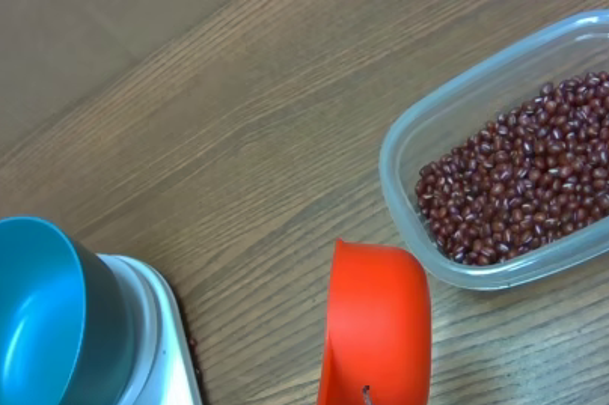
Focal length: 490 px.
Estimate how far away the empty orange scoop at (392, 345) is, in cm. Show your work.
Actual size ≈ 2.8 cm
Endpoints: (325, 338), (429, 350)
Size in the image = √((429 - 325)² + (350 - 338)²) = 105 px
Distance from the camera = focal length × actual size / size in the image = 490 × 2.8 / 105 = 13.1 cm
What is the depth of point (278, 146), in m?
0.397
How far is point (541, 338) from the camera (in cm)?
28.3
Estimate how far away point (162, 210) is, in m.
0.422
